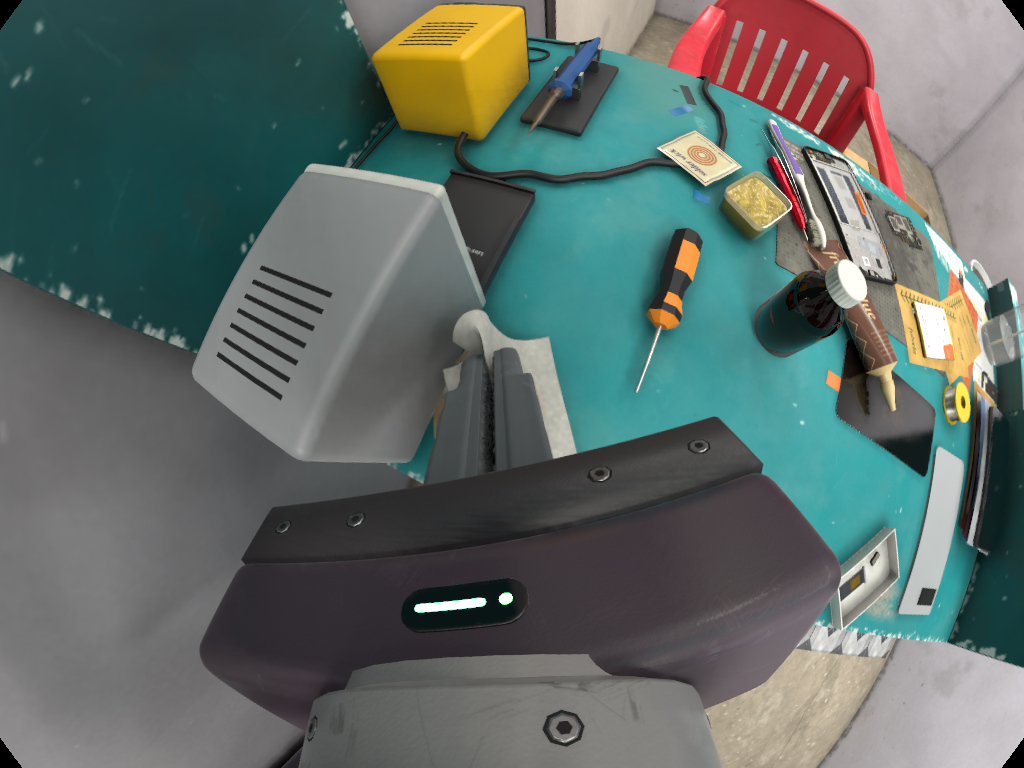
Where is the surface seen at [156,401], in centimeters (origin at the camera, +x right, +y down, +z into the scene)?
(-30.3, 1.5, 21.8)

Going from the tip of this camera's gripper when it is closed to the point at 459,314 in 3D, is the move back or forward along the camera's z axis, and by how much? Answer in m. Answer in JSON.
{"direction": "forward", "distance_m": 0.021}

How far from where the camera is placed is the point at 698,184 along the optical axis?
263mm

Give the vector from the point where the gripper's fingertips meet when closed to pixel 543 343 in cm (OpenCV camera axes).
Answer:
(2.9, -2.1, 5.7)

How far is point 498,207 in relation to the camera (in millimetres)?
259

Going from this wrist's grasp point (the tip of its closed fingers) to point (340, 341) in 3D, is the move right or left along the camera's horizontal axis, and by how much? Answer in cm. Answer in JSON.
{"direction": "left", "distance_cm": 5.1}

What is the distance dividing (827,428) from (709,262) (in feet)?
0.522

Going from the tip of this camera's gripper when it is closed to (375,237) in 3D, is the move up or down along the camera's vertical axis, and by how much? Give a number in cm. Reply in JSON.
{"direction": "up", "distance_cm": 5.1}

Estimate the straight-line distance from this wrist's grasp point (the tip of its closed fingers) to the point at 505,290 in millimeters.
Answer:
92

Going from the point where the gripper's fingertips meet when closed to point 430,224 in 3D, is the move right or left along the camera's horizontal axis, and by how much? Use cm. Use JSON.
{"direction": "left", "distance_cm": 2.3}

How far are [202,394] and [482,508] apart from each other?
0.352 meters

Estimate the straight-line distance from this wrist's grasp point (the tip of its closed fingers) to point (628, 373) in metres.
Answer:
0.099

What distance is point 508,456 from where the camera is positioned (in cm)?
9.8

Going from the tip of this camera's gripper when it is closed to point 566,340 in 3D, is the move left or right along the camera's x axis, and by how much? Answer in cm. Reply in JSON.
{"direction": "right", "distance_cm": 4.5}

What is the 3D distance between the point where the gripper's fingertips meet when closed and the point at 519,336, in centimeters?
6.9

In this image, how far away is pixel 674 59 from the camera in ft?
1.558

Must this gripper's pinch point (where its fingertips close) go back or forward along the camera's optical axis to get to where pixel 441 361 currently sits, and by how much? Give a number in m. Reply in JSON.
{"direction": "forward", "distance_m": 0.025}

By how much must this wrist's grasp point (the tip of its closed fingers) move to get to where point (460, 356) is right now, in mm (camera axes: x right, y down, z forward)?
(-22, -11, 38)

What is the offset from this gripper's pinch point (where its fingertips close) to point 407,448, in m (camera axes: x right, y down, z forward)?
(-0.052, 0.043, 0.026)

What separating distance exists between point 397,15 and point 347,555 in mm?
479
